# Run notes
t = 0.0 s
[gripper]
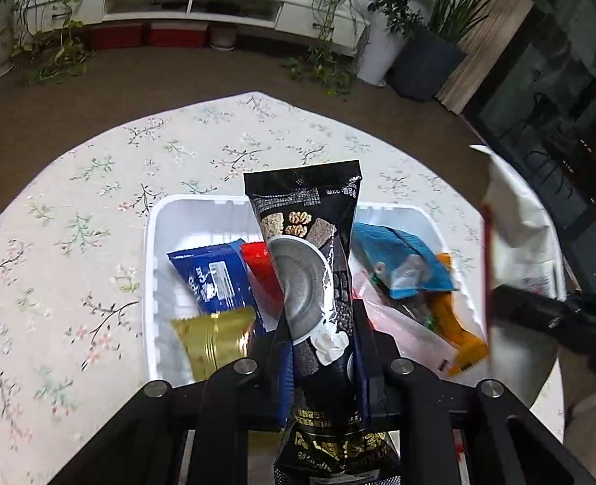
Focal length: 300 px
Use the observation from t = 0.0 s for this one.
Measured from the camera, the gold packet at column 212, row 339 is 162 millimeters away.
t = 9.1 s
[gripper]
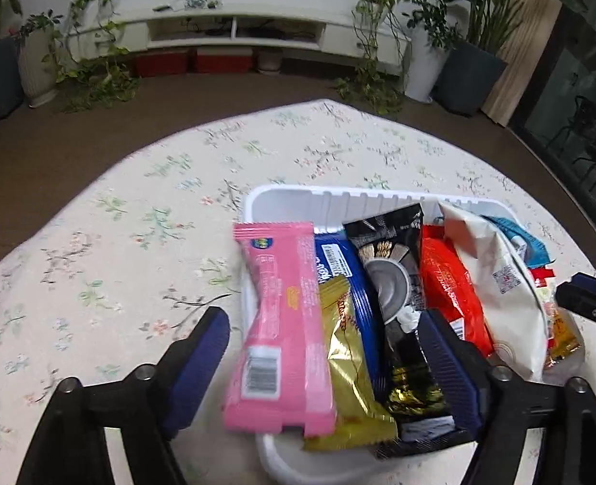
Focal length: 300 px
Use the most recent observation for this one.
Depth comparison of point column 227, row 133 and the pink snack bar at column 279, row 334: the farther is point column 227, row 133.
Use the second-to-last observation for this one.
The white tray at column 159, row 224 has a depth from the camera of 222 millimeters.
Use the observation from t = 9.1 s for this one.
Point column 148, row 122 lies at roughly 1158 millimeters from the camera.
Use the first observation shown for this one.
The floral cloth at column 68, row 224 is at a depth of 216 millimeters.
